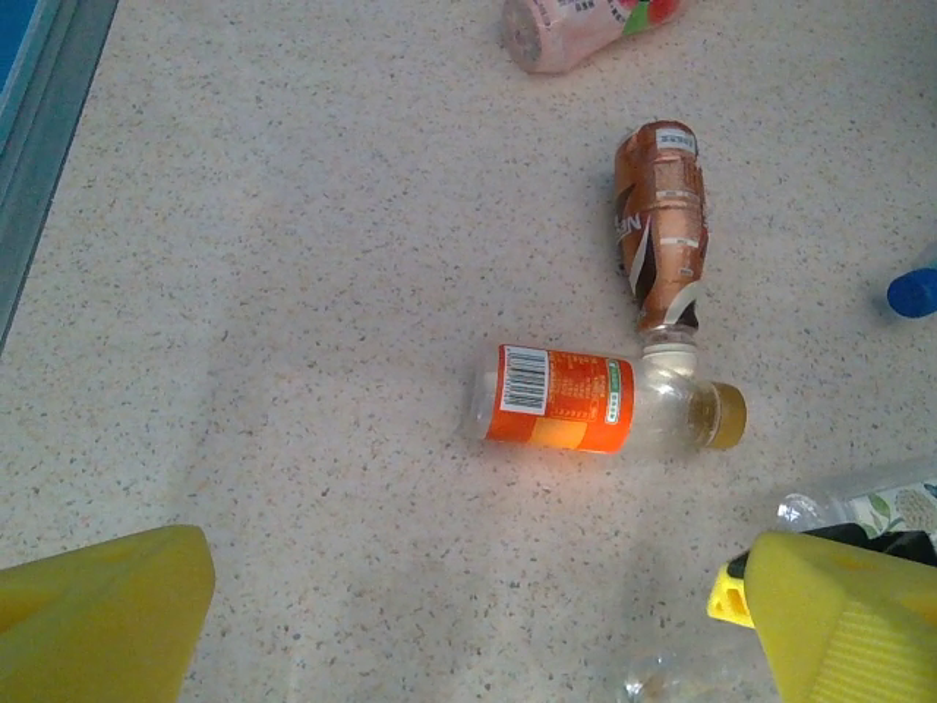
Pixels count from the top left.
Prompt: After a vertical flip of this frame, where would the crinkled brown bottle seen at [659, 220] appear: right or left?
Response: right

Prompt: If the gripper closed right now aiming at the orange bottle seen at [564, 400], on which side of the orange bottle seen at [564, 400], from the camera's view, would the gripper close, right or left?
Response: left

